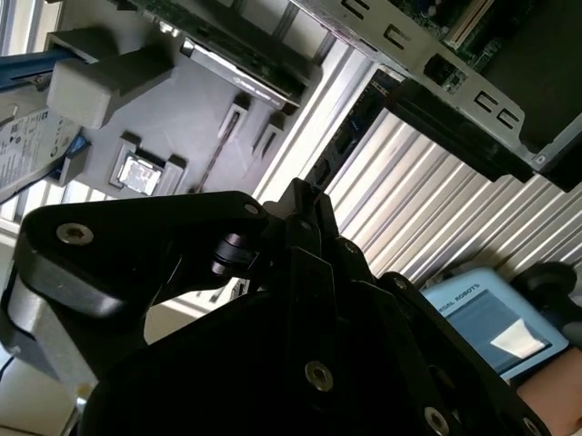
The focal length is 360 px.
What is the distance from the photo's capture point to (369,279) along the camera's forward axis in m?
0.111

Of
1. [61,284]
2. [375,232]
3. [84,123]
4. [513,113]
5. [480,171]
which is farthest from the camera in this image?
[375,232]

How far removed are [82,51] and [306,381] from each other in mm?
304

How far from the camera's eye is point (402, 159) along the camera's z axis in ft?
1.186

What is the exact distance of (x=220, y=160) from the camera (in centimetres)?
35.4

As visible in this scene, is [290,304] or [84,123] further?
[84,123]

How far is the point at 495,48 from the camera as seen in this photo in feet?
0.973

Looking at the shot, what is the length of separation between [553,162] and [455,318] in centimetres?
29.3

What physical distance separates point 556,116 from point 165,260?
0.239m

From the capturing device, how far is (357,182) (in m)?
0.374

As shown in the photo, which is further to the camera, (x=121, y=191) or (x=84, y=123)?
(x=121, y=191)

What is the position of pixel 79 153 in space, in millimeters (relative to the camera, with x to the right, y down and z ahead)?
(-192, -58, 326)

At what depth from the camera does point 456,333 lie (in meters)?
0.101

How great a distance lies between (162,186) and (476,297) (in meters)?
0.367

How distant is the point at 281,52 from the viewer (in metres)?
0.304

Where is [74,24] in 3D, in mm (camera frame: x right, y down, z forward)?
(-178, -159, 293)

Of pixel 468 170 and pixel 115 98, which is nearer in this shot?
pixel 115 98

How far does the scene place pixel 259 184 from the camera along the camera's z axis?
14.71 inches

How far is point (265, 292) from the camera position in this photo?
90mm

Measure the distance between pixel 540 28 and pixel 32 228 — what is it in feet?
1.118

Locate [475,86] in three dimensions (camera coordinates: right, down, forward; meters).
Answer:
(0.085, -0.060, 0.164)

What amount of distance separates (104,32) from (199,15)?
0.264 ft

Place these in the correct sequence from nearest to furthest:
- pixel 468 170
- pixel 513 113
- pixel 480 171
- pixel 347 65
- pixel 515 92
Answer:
1. pixel 513 113
2. pixel 480 171
3. pixel 515 92
4. pixel 347 65
5. pixel 468 170
